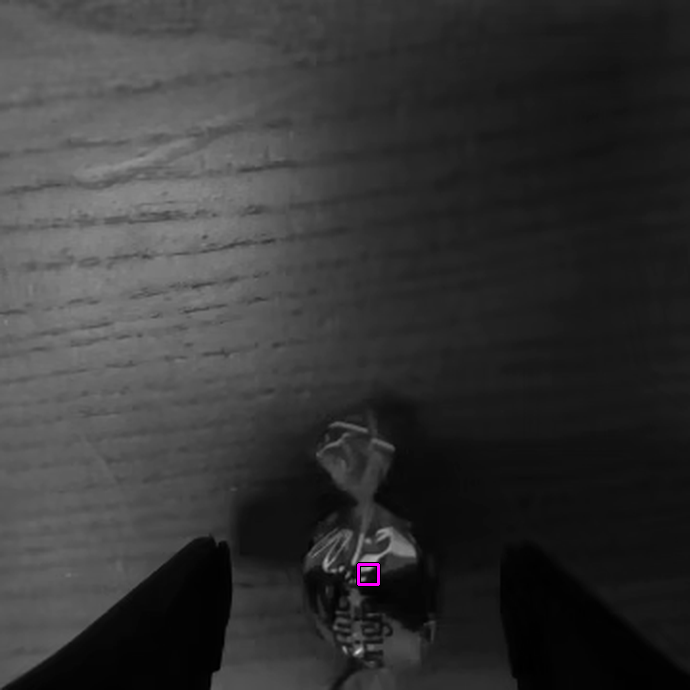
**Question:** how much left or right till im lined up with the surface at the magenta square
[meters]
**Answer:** 0.001 m left

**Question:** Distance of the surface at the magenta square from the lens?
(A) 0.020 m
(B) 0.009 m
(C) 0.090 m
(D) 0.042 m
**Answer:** C

